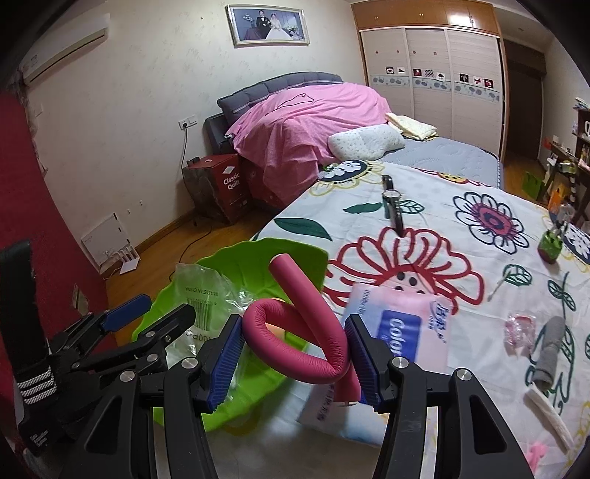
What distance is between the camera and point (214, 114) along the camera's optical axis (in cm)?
173.0

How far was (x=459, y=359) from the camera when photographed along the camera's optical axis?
0.155 meters

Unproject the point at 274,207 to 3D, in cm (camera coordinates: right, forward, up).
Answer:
(-16.4, 169.0, 39.6)

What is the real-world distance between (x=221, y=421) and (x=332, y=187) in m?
0.406

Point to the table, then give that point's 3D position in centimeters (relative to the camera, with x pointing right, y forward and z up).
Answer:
(479, 265), at (23.0, 21.7, -0.8)

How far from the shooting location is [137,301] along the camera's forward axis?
17.8 cm

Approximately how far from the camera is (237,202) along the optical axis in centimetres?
175.2

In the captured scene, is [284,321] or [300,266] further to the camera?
[300,266]

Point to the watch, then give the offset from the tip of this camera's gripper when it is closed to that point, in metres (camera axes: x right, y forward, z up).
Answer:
[392, 203], offset (0.155, 0.211, 0.129)

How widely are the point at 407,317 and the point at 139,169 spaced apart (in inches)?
83.85

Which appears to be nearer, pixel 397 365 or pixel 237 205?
pixel 397 365

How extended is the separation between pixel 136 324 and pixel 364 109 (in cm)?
245.6

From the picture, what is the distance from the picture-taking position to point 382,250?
270 mm

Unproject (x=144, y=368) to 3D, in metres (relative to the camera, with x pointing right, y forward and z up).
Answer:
(-0.079, 0.088, -0.056)

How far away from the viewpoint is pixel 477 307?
184mm

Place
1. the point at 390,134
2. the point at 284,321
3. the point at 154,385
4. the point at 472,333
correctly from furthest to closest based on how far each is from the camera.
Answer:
the point at 390,134 > the point at 472,333 > the point at 284,321 > the point at 154,385

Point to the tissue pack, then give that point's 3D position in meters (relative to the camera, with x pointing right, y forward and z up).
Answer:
(402, 324), at (0.077, 0.147, -0.047)

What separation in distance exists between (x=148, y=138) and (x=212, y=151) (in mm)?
654

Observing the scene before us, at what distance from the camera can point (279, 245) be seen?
25.6cm

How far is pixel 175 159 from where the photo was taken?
169.9 cm
